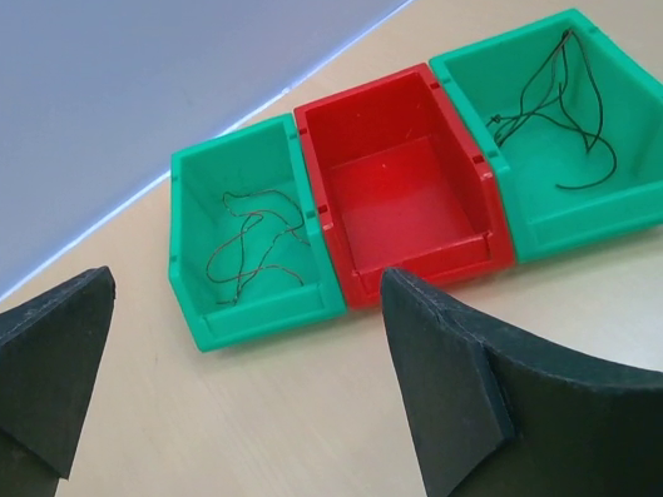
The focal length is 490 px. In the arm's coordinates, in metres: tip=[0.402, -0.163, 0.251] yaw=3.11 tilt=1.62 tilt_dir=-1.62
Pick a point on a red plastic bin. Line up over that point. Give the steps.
Red plastic bin: at (402, 179)
Going straight down, the gripper lands at: (387, 475)
Offset right in the picture ≈ 0.056 m
Offset up in the picture ≈ 0.236 m
Picture right, in the arm's axes = (cos(yaw), sin(yaw)) = (cos(3.11), sin(3.11)) = (-1.000, 0.032)
Picture up, in the arm's axes = (-sin(yaw), cos(yaw)) = (-0.032, -1.000)
Move = offset right × picture right + offset up × picture up = 0.056 × (-1.000, 0.032) + 0.236 × (-0.032, -1.000) = (-0.064, -0.234) m
Goal = tip + move = (0.402, -0.163) + (-0.064, -0.234) = (0.338, -0.397) m
Length of the move = √((-0.064)² + (-0.234)²) = 0.243 m
Lined up before moving (within 0.02 m)? 0.243 ≥ 0.02, so no
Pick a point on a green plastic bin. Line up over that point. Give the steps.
Green plastic bin: at (553, 219)
Going straight down, the gripper lands at: (387, 475)
Offset right in the picture ≈ 0.142 m
Offset up in the picture ≈ 0.131 m
Picture right, in the arm's axes = (cos(yaw), sin(yaw)) = (cos(3.11), sin(3.11)) = (-1.000, 0.032)
Picture up, in the arm's axes = (-sin(yaw), cos(yaw)) = (-0.032, -1.000)
Move = offset right × picture right + offset up × picture up = 0.142 × (-1.000, 0.032) + 0.131 × (-0.032, -1.000) = (-0.146, -0.126) m
Goal = tip + move = (0.402, -0.163) + (-0.146, -0.126) = (0.256, -0.289) m
Length of the move = √((-0.146)² + (-0.126)²) = 0.193 m
Lined up before moving (within 0.02 m)? 0.193 ≥ 0.02, so no
